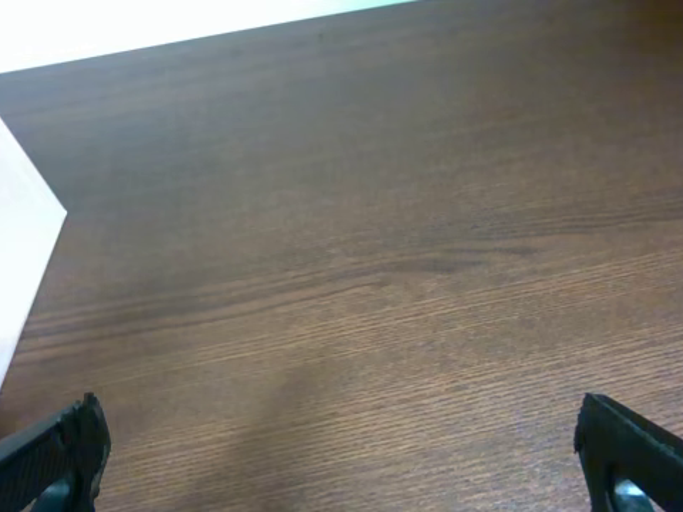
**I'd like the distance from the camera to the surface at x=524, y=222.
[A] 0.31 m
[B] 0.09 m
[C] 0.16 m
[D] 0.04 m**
A

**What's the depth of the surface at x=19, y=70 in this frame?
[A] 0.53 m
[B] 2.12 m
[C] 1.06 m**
A

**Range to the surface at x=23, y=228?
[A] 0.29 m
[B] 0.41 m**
A

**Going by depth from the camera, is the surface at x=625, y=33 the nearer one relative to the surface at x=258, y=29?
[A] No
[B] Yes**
B

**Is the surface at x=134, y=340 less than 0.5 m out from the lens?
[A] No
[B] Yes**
B

